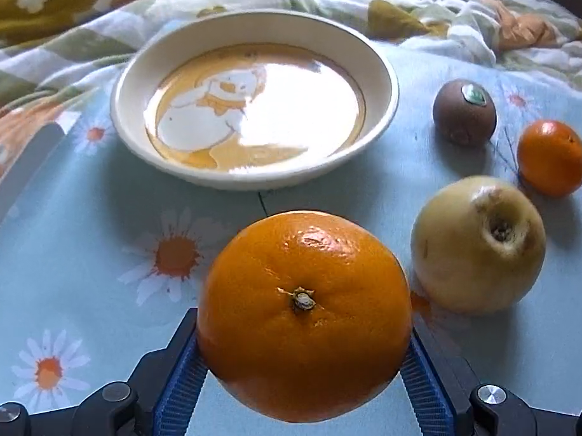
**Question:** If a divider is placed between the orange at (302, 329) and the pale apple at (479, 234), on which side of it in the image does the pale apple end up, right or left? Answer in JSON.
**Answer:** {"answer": "right"}

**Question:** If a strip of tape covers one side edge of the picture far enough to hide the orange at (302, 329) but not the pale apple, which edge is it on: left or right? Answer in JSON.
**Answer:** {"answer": "left"}

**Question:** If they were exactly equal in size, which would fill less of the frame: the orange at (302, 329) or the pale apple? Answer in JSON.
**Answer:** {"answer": "the pale apple"}

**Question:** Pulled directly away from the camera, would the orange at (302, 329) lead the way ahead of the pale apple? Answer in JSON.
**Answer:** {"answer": "no"}

